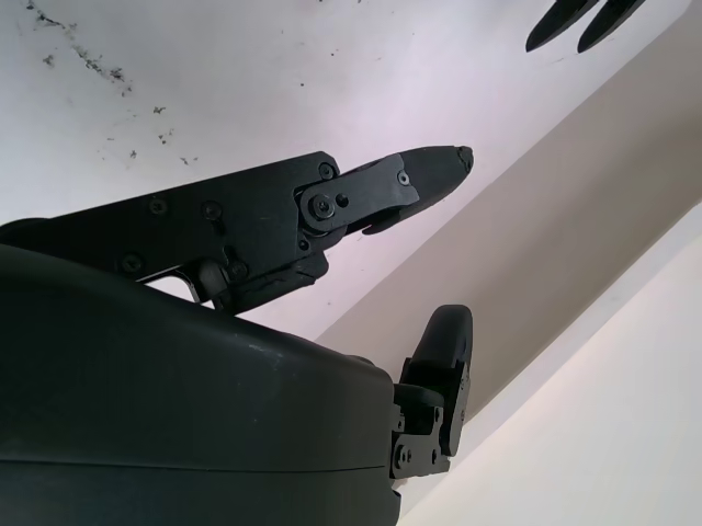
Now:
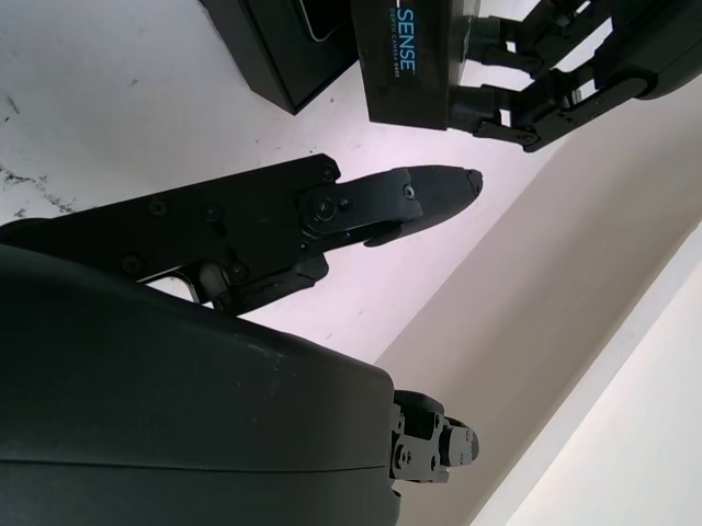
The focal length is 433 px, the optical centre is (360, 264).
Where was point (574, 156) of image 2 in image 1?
[591, 117]
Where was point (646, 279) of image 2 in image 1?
[641, 248]
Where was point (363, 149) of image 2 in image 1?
[383, 64]
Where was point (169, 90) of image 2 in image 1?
out of view
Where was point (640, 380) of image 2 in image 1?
[617, 342]
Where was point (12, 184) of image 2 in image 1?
[42, 26]
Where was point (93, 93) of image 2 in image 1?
out of view
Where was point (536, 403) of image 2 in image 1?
[515, 353]
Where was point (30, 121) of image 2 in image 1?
out of view
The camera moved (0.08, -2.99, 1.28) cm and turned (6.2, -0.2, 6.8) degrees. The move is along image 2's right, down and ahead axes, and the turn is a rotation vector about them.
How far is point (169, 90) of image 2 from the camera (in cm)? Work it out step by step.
Match in image 1: out of view, so can't triangulate
Estimated depth ~ 19.2 cm
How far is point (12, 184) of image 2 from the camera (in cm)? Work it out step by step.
Match in image 1: (42, 26)
Lens distortion: small
With the camera's turn undone = (42, 26) rotated by (-6.2, 0.2, -6.8) degrees = (37, 121)
Disparity in y = 121 - 184 = -63 px
Pixels from centre = 121 - 264 = -143 px
Depth = (focal length * move down - pixels from centre * move ahead) / disparity = (433 * (-2.99) - (-143) * 1.28) / (-63) = (-1294.67 - (-183.04)) / (-63) = -1111.63 / (-63) = 17.6 cm
